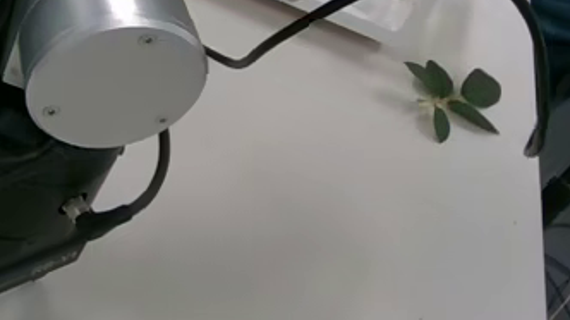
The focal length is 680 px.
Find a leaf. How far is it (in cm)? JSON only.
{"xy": [479, 86], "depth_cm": 74.8}
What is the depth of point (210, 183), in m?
0.564
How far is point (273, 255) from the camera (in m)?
0.521
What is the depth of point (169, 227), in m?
0.519
